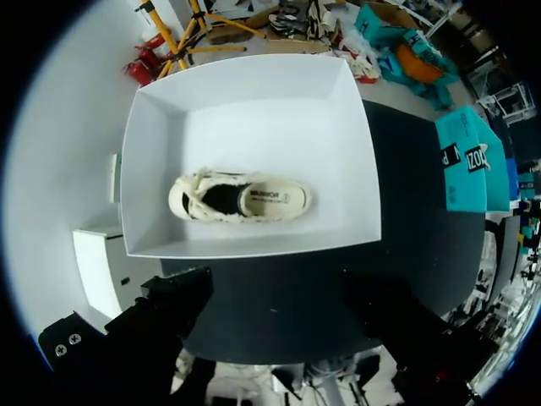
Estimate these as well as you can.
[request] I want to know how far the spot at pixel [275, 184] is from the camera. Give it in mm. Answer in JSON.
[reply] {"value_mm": 315}
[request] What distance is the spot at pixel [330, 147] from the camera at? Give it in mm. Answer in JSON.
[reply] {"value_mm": 342}
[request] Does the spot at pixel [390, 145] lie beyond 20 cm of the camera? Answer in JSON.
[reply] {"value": true}
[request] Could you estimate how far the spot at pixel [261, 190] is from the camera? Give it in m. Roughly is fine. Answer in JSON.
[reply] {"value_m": 0.32}
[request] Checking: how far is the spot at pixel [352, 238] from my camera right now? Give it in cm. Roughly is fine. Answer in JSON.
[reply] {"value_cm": 24}
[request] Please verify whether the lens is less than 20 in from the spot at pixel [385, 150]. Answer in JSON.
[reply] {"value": true}
